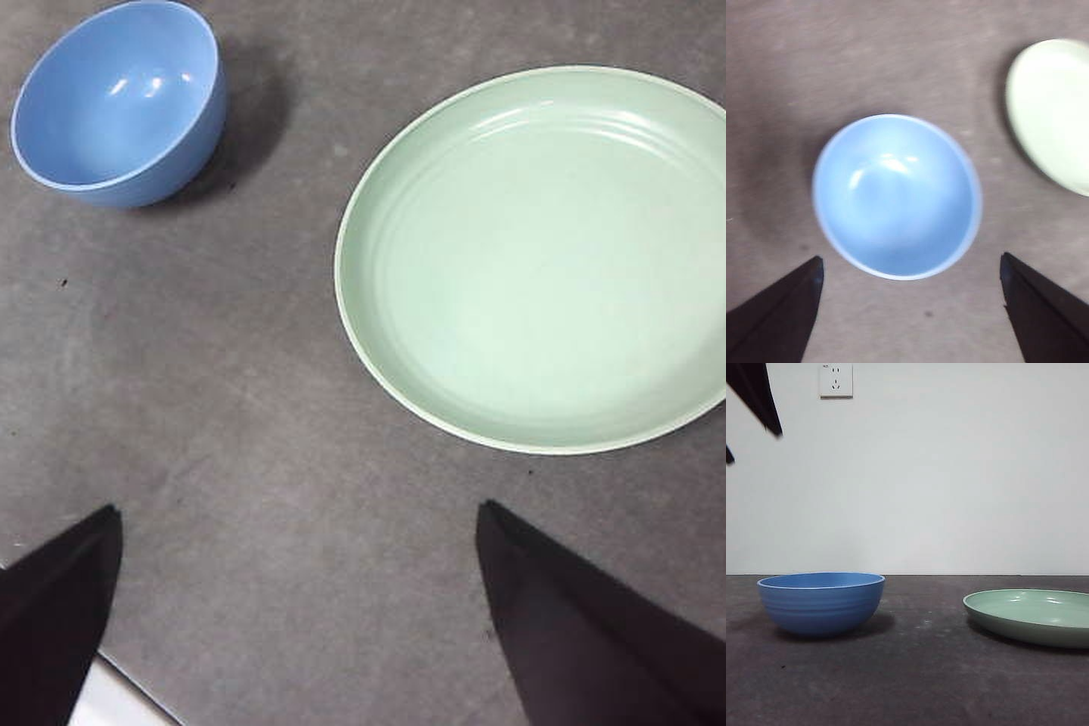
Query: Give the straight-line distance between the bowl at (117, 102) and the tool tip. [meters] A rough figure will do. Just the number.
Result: 0.40
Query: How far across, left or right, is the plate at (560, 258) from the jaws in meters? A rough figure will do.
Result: right 0.13
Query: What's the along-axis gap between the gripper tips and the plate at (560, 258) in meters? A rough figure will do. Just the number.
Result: 0.23
